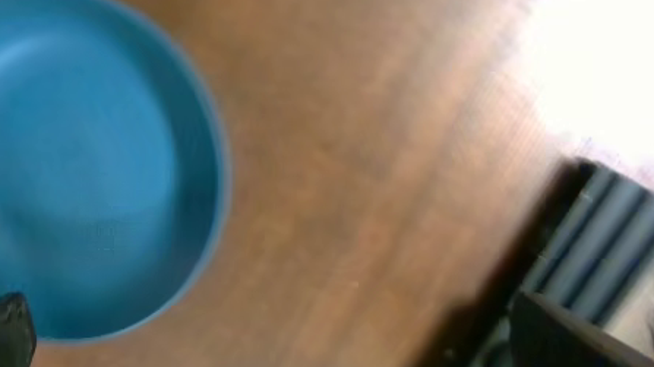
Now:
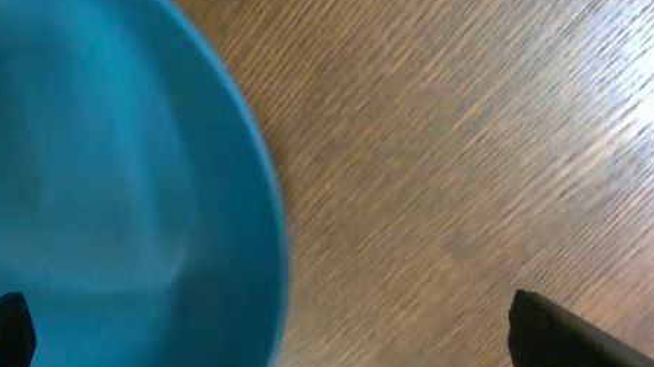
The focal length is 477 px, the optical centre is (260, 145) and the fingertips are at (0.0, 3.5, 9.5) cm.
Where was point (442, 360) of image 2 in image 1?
[333, 218]
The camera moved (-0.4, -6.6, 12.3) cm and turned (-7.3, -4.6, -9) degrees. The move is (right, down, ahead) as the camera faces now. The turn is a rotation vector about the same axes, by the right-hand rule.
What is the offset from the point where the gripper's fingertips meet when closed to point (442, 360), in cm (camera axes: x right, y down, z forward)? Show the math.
Same point in image 1: (333, 218)
Lens distortion: small
With the camera's turn undone = (333, 218) rotated by (7.3, 4.6, 9) degrees = (364, 171)
Disparity in y = 171 - 360 = -189 px
Pixels from centre = 171 - 145 = 26 px
Depth = (focal length * move down - pixels from centre * move ahead) / disparity = (477 * (-6.6) - 26 * 12.3) / (-189) = (-3148.2 - 319.8) / (-189) = -3468 / (-189) = 18.3 cm
Right of the camera = (x - centre x) * depth / focal length = (442 - 260) * 18.3 / 477 = 7.0 cm
Down from the camera = (y - centre y) * depth / focal length = (360 - 145) * 18.3 / 477 = 8.2 cm
Offset = (right, down, depth) - fingertips = (7.0, 8.2, 18.3) - (0.0, 3.5, 9.5) = (7.0, 4.7, 8.8) cm
Would closing now pinch that exact spot? no
